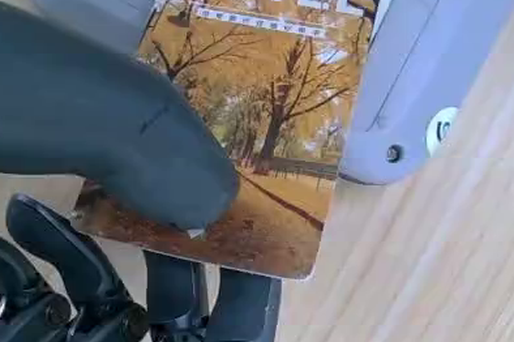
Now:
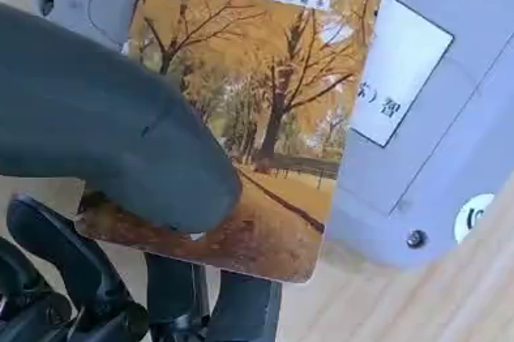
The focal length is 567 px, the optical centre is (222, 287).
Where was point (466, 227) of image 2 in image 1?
[436, 139]
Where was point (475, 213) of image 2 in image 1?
[442, 125]
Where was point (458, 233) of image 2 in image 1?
[430, 144]
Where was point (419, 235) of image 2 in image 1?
[396, 150]
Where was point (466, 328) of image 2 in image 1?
[445, 239]
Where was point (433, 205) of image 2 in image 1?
[406, 121]
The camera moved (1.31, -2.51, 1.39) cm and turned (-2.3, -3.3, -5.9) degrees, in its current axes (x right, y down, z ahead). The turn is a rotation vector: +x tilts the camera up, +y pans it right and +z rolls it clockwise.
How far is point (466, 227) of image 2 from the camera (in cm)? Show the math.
In image 1: (436, 139)
Lens distortion: small
With the camera's turn undone = (436, 139) rotated by (2.3, 3.3, 5.9) degrees = (493, 136)
Shift in y = 136 - 227 = -91 px
Pixels from centre = 136 - 287 = -151 px
Depth = (focal length * move down - pixels from centre * move ahead) / shift = (567 * (-2.51) - (-151) * 1.39) / (-91) = (-1423.17 - (-209.89)) / (-91) = -1213.28 / (-91) = 13.3 cm
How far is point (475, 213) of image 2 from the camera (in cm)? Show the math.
In image 1: (442, 125)
Lens distortion: small
With the camera's turn undone = (442, 125) rotated by (2.3, 3.3, 5.9) degrees = (501, 122)
Shift in y = 122 - 213 = -91 px
Pixels from centre = 122 - 287 = -165 px
Depth = (focal length * move down - pixels from centre * move ahead) / shift = (567 * (-2.51) - (-165) * 1.39) / (-91) = (-1423.17 - (-229.35)) / (-91) = -1193.82 / (-91) = 13.1 cm
